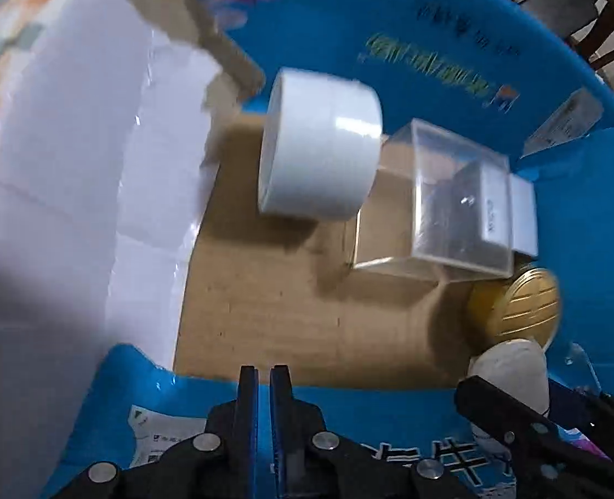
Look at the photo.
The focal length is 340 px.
Q1. Which of point (337, 152) or point (210, 219) is the shorter distance from the camera?
A1. point (337, 152)

Q2. Which of point (128, 180) or point (402, 483) is the shorter distance from the camera?
A2. point (402, 483)

Q3. Which of point (483, 174) or point (404, 381) is the shorter distance from the camera?
A3. point (483, 174)

Q4. Find the depth of point (491, 328).
A4. approx. 15.3 centimetres

Q5. Tell me how far it is between point (491, 328) and point (483, 174).
A5. approx. 7.7 centimetres

Q6. dist point (128, 180) to point (402, 483)?
A6. approx. 13.6 centimetres

